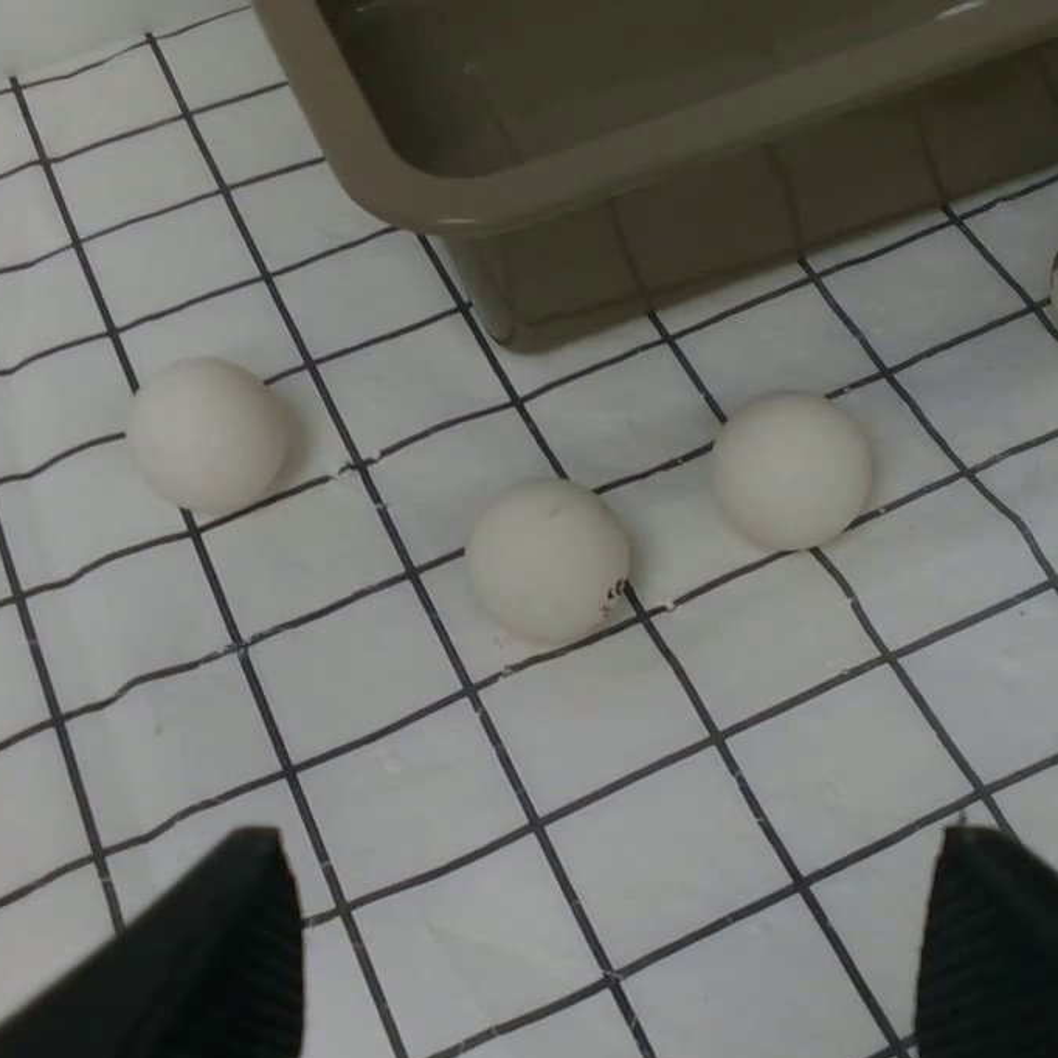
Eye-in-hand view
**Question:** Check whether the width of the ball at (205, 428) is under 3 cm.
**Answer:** No.

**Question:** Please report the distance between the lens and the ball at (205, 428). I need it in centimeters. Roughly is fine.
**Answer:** Approx. 36 cm.

